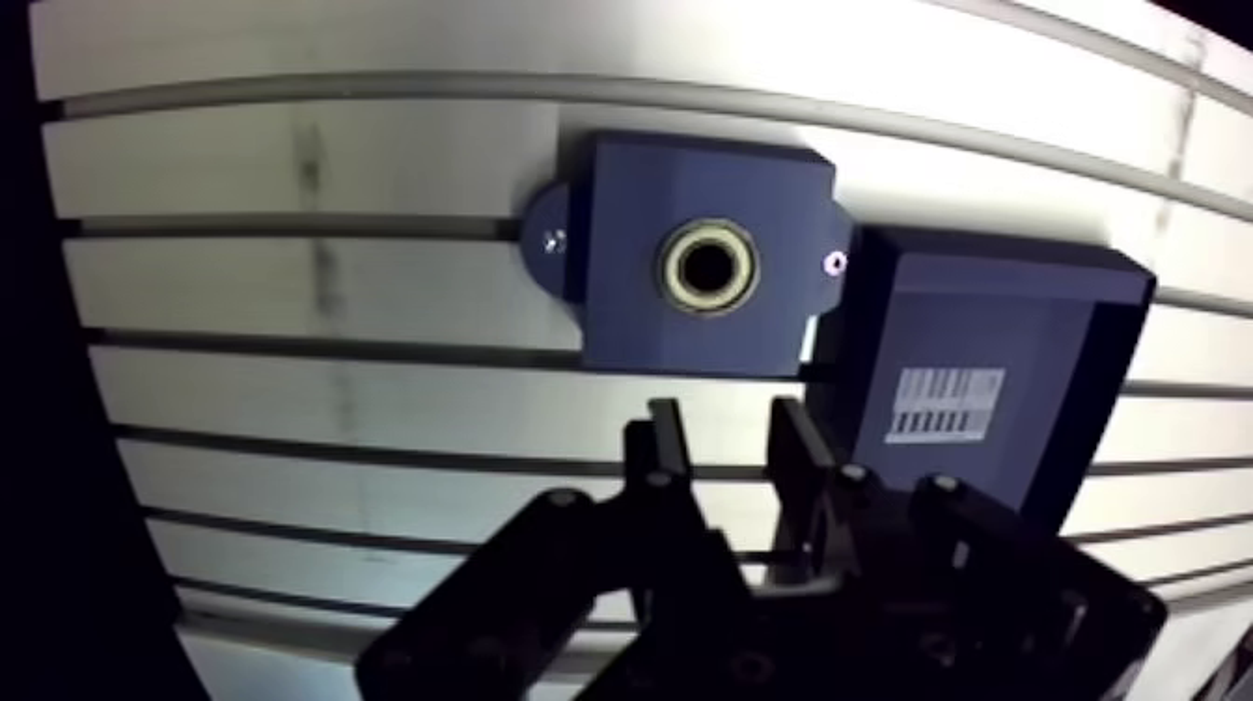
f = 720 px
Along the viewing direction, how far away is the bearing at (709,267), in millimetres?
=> about 223 mm
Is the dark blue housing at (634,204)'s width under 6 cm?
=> nope
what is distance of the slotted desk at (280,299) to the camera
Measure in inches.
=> about 9.9 in
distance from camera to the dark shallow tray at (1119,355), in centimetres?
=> about 24.1 cm
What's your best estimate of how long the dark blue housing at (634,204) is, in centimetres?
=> about 11.2 cm
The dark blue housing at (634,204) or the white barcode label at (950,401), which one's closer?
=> the dark blue housing
